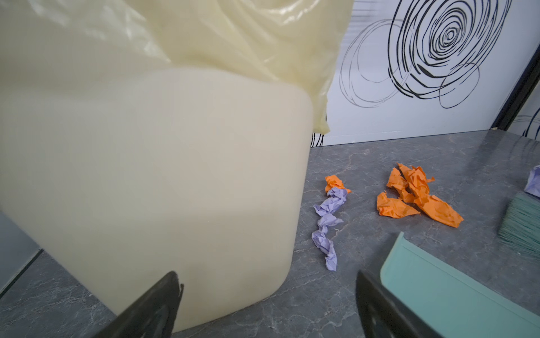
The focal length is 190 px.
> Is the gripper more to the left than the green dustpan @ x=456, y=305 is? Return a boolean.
True
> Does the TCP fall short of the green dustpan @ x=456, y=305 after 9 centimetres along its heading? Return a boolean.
False
